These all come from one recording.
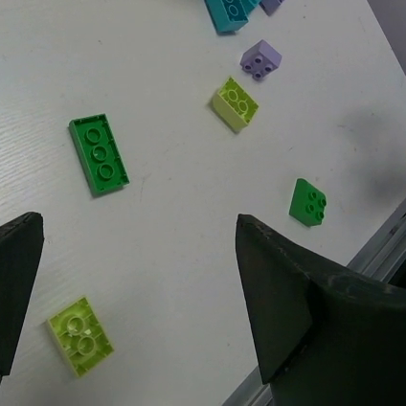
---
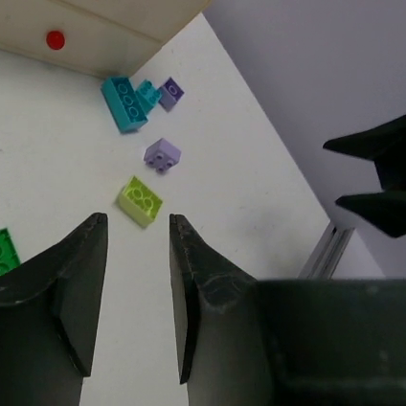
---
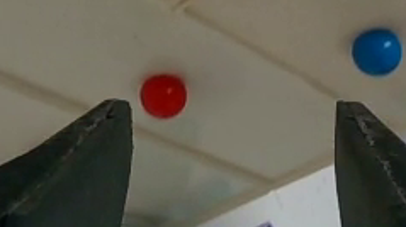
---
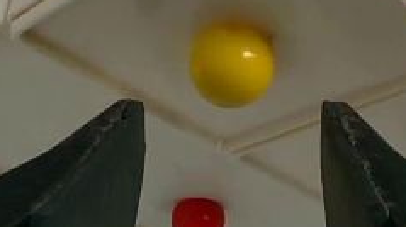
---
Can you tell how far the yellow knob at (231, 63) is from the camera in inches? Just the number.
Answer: 5.8
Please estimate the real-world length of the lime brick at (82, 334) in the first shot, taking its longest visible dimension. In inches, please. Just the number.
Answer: 1.9
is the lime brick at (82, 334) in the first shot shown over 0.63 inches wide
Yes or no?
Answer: yes
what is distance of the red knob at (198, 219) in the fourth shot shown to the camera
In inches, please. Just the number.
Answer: 9.2
